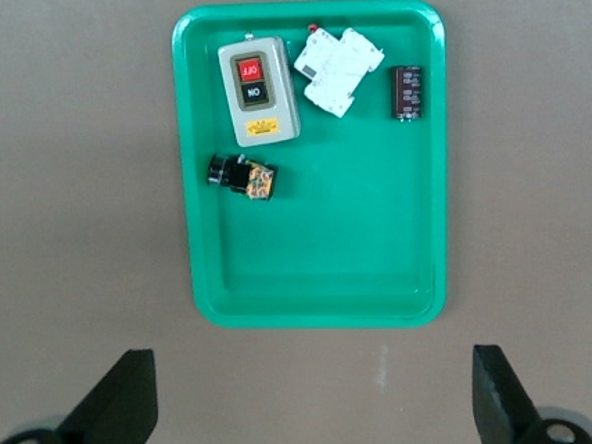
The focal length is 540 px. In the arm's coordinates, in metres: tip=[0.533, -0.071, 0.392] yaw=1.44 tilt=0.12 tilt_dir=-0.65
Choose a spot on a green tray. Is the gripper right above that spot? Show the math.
Green tray: pixel (344, 251)
Where the gripper would land: (364, 140)
Error right in the picture ≈ -0.023 m
Error up in the picture ≈ -0.120 m
Picture right, in the arm's axes = (cos(yaw), sin(yaw)) = (cos(1.44), sin(1.44)) = (0.130, 0.991)
Picture up, in the arm's axes = (-sin(yaw), cos(yaw)) = (-0.991, 0.130)
Move = error right * picture right + error up * picture up = -0.023 * (0.130, 0.991) + (-0.120) * (-0.991, 0.130) = (0.116, -0.038) m
Target = tip + move = (0.533, -0.071) + (0.116, -0.038) = (0.649, -0.109) m
Distance to move = sqrt(0.116^2 + (-0.038)^2) = 0.122 m
Lined up (within 0.02 m)? 0.122 >= 0.02, so no
